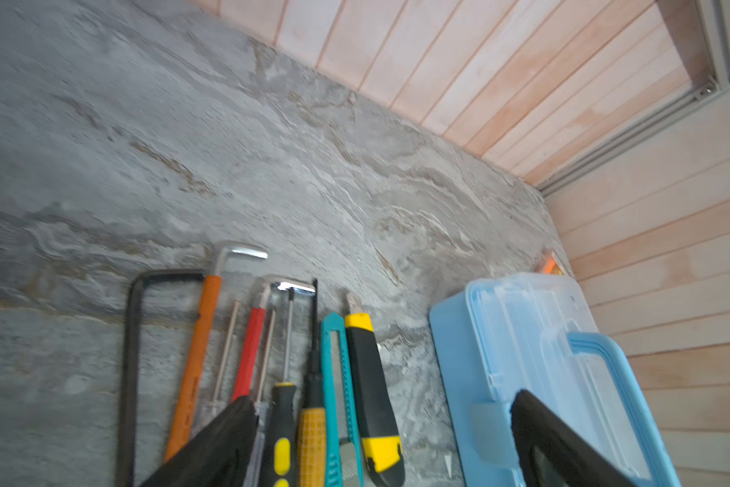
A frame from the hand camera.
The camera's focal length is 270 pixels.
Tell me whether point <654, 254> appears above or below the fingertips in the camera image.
above
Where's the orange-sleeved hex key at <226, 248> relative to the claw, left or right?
left
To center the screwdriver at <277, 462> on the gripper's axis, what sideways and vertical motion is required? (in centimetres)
6.9 centimetres left, 11.4 centimetres down
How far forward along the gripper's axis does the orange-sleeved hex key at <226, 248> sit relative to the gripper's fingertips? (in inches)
5.9 inches
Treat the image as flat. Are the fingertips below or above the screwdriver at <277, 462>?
above
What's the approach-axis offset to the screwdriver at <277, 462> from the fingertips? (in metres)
0.046 metres
